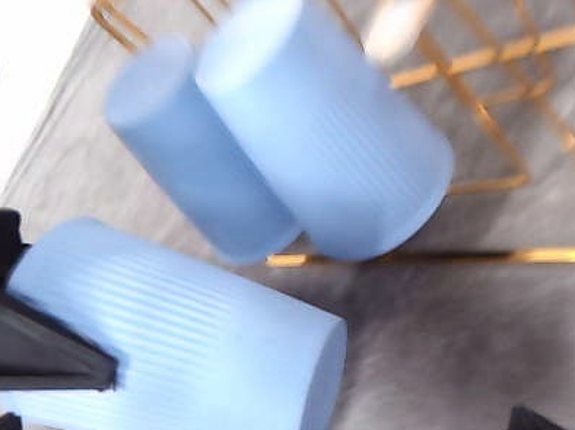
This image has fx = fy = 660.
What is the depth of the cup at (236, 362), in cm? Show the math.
Real size ≈ 9.3 cm
Opposite edges: (59, 320), (339, 387)
Size in pixels = √((339 − 59)² + (387 − 320)²) = 288 px
Distance from the camera = focal length × real size ÷ size in pixels = 660 × 9.3 ÷ 288 = 21.3 cm
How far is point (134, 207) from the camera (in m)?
0.597
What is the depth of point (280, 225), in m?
0.347
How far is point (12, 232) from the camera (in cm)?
25.8
